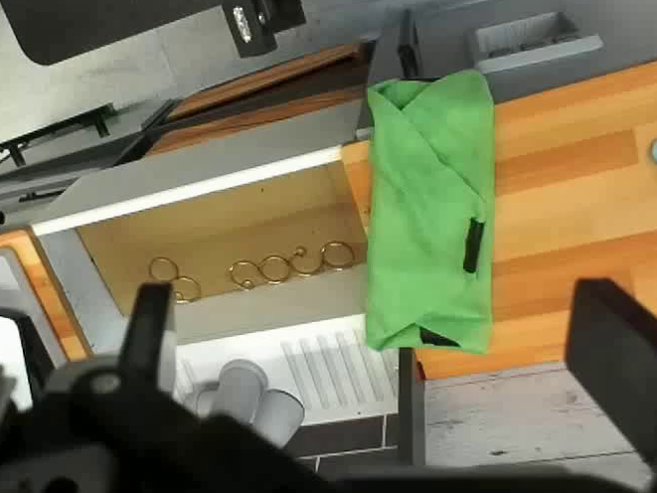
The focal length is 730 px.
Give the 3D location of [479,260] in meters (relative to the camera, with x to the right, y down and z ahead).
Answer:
(0.127, 0.012, 0.635)

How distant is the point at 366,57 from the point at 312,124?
0.969 feet

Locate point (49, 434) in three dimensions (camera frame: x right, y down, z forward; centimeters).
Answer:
(-4.0, 2.7, 10.2)

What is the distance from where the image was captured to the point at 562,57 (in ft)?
2.232

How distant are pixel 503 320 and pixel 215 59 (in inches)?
29.42

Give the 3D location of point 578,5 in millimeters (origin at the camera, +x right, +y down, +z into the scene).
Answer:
(278, -271, 843)

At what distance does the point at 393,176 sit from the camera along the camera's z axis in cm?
61.5

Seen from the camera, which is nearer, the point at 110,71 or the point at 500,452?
the point at 500,452

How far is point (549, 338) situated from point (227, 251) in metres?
0.340

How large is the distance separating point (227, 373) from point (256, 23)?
424 millimetres

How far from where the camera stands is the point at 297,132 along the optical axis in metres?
0.740

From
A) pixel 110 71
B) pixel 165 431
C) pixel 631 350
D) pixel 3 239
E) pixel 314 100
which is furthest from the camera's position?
pixel 110 71

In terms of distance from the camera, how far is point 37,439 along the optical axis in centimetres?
10.1

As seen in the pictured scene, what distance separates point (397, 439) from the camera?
2.306ft

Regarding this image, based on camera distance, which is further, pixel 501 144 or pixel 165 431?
pixel 501 144

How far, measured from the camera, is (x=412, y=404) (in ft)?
2.186

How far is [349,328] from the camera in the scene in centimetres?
71.2

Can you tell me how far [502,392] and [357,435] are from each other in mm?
146

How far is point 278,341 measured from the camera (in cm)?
73.3

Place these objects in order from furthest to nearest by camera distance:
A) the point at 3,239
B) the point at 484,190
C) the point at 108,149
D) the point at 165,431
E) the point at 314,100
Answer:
the point at 108,149, the point at 314,100, the point at 3,239, the point at 484,190, the point at 165,431

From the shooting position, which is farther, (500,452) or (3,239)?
(3,239)

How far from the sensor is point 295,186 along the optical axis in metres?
0.749

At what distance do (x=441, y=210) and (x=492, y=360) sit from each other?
0.168 meters
